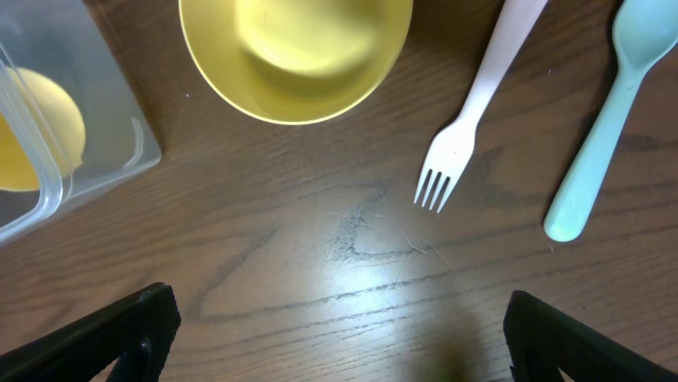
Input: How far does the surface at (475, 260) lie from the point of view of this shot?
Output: 23.4 centimeters, roughly.
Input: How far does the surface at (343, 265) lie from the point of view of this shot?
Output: 24.9 centimeters, roughly.
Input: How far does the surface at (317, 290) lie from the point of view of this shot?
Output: 25.7 centimeters, roughly.
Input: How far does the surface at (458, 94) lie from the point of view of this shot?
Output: 21.0 centimeters, roughly.
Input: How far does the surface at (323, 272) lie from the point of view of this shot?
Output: 25.2 centimeters, roughly.
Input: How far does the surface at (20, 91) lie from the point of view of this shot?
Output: 15.4 centimeters, roughly.
